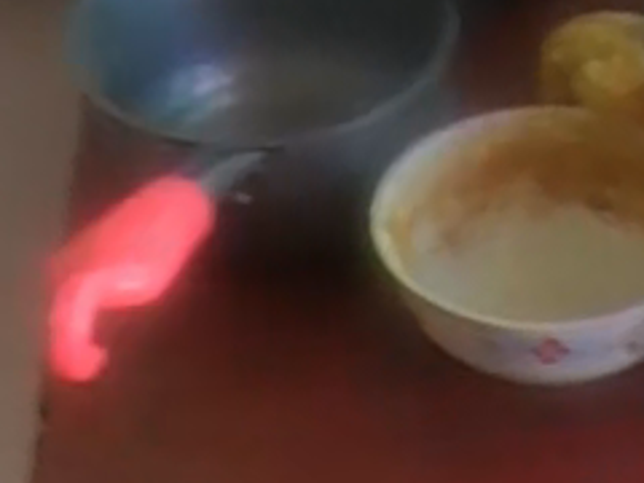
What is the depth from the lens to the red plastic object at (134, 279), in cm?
45.6
